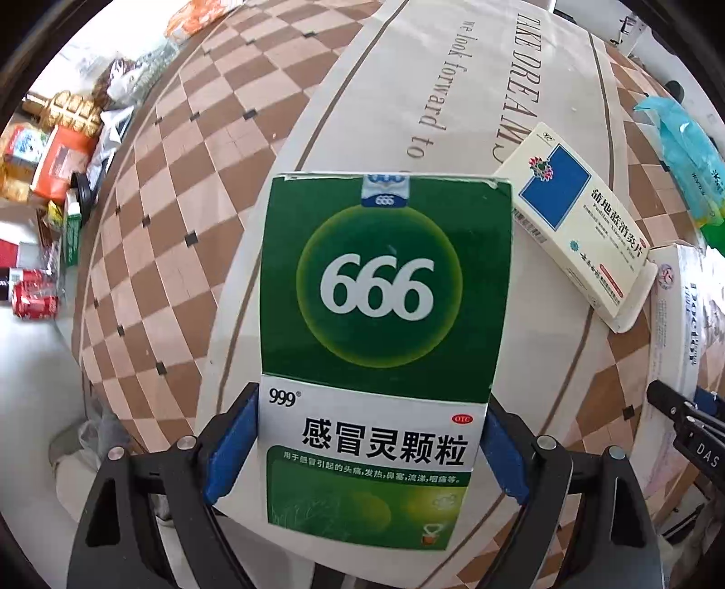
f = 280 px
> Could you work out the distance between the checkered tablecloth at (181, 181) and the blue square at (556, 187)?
Approx. 0.298 meters
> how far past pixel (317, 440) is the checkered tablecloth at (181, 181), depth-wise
Approx. 0.105 meters
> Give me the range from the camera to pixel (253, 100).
Approx. 0.183 meters
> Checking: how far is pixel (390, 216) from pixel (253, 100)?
Approx. 0.215 meters
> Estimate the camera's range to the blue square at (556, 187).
Approx. 0.134 meters
